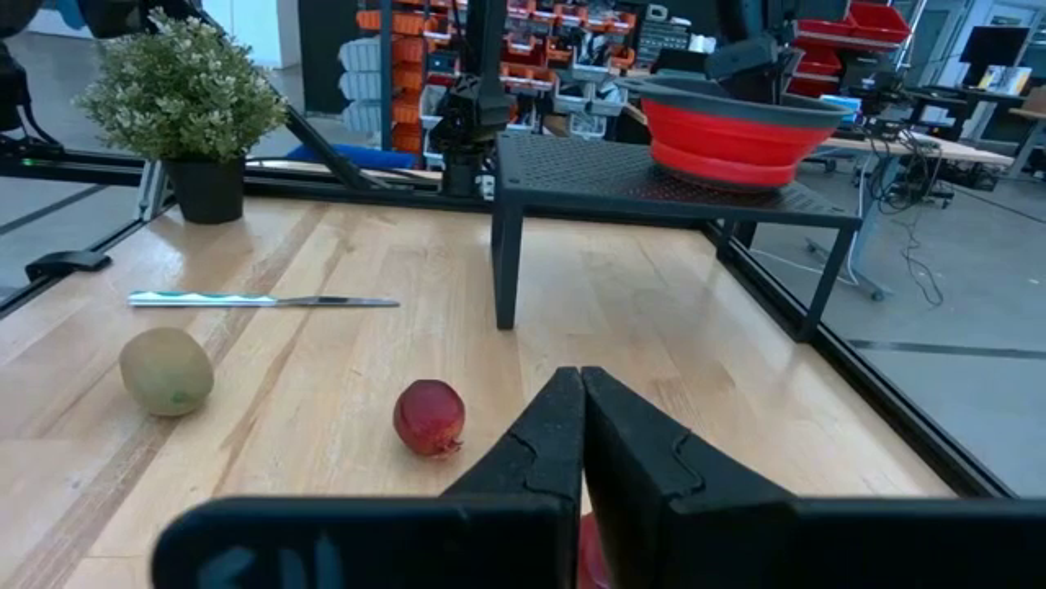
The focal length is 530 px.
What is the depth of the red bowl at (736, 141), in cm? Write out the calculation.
True span ≈ 7.5 cm
Opposite edges: (723, 184), (737, 101)
Span in pixels = √((737 − 723)² + (184 − 101)²) = 84 px
Depth = focal length × true span / span in pixels = 530 × 7.5 / 84 = 47.3 cm
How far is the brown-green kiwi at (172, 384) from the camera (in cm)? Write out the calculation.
True span ≈ 6.1 cm
Opposite edges: (147, 332), (187, 413)
Span in pixels = √((187 − 147)² + (413 − 332)²) = 90 px
Depth = focal length × true span / span in pixels = 530 × 6.1 / 90 = 35.9 cm
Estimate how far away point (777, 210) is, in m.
0.459
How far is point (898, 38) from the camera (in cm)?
416.5
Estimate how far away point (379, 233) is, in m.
0.657
